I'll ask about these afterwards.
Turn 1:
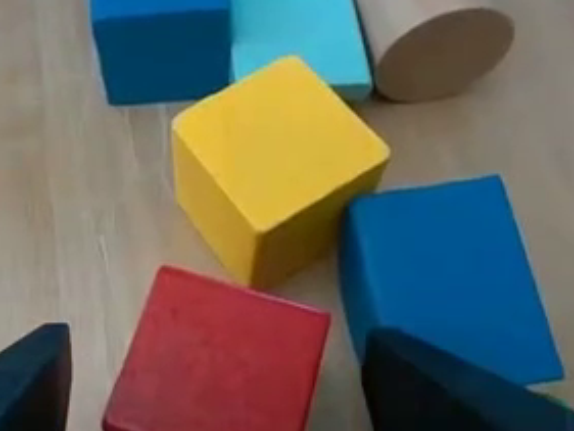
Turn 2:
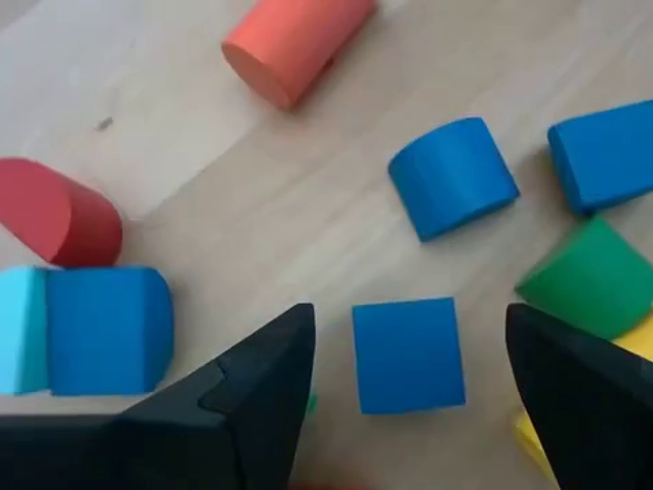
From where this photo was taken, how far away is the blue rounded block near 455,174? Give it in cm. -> 13.9
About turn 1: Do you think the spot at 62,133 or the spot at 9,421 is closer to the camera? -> spot at 9,421
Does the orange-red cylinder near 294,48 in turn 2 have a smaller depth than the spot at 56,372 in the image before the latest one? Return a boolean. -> false
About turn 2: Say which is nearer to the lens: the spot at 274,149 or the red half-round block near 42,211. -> red half-round block near 42,211
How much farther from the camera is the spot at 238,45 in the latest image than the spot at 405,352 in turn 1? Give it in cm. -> 4.4
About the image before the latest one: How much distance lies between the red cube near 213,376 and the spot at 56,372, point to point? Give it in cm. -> 2.5
